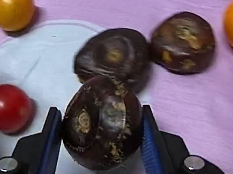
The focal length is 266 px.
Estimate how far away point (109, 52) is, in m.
0.16
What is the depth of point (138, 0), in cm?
21.3
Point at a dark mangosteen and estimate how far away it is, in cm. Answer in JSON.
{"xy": [101, 128], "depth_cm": 10.4}
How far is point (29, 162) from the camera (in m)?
0.08
